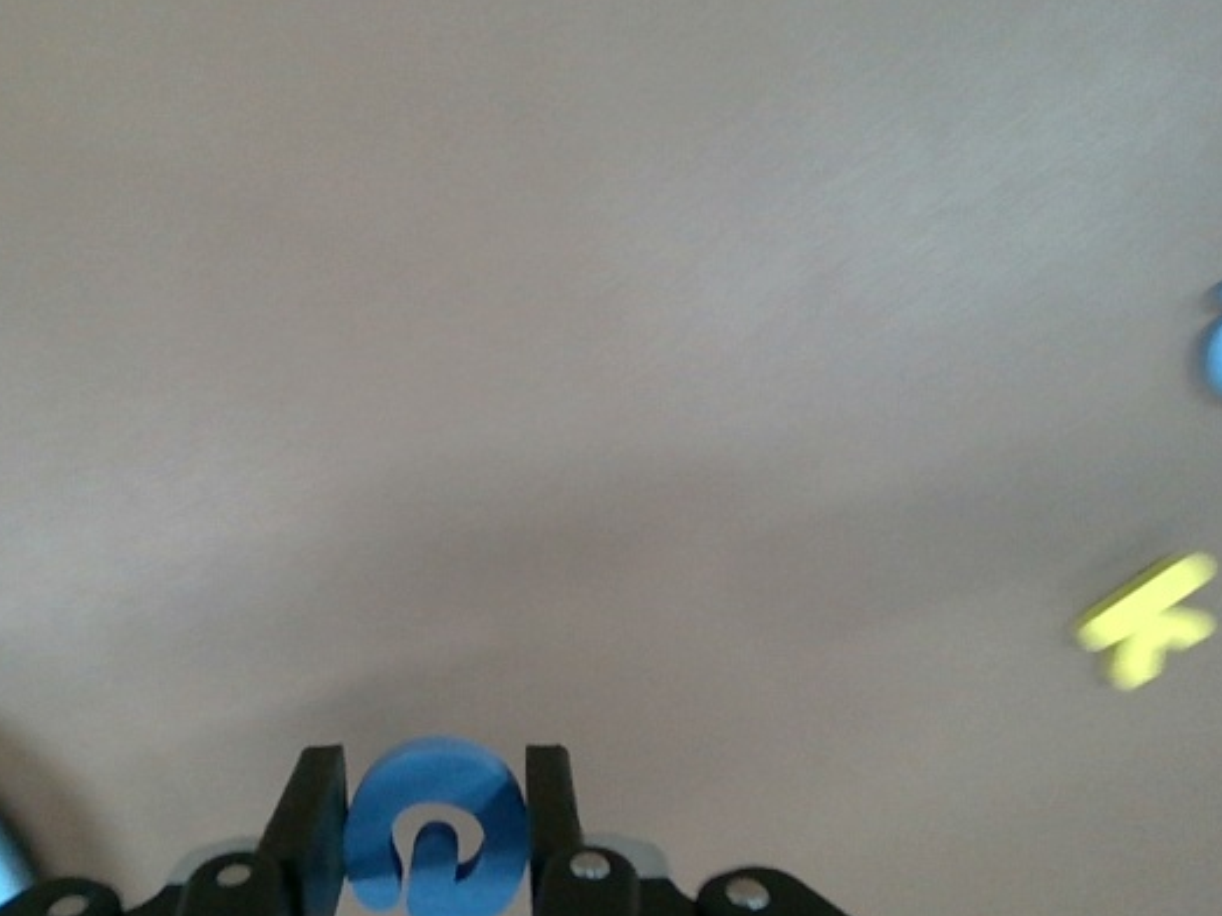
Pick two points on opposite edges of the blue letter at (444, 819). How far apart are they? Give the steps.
Physical span ≈ 2.9 cm
Edge pixels: (409, 914), (473, 743)
Span in pixels = √((473 - 409)² + (914 - 743)²) = 183 px
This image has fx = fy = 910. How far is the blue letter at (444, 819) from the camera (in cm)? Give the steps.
Distance = focal length × physical span / span in pixels = 910 × 2.9 / 183 = 14.4 cm
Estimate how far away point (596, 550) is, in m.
0.274
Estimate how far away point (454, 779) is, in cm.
14.6
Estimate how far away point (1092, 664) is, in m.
0.251
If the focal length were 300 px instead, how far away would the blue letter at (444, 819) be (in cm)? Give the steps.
Distance = focal length × physical span / span in pixels = 300 × 2.9 / 183 = 4.8 cm
